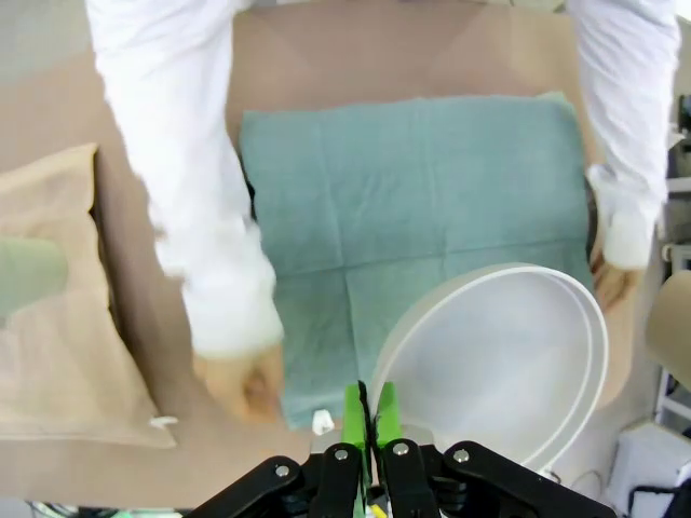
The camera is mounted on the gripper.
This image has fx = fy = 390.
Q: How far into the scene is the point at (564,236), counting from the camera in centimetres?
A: 41.0 centimeters.
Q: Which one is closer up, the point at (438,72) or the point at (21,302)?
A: The point at (21,302).
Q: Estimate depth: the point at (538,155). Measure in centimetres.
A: 39.1 centimeters.
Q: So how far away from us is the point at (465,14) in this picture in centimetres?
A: 43.2 centimeters.
